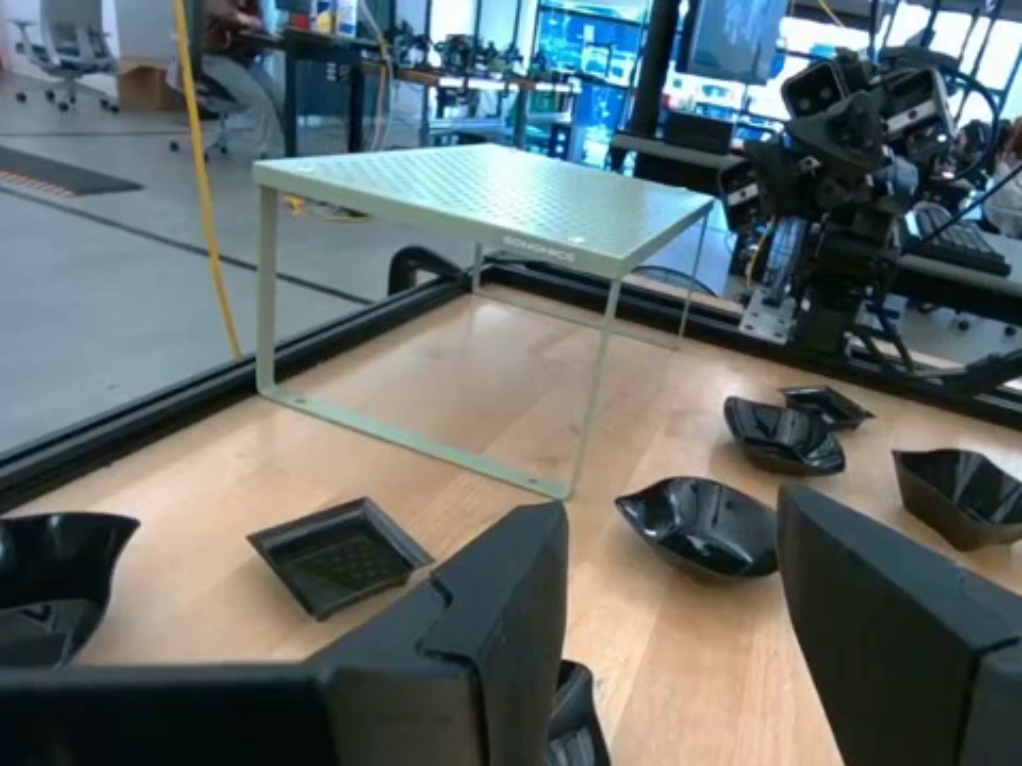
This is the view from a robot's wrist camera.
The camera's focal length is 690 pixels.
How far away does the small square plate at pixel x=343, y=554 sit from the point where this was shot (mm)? 326 millimetres
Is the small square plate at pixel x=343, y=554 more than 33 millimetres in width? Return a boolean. true
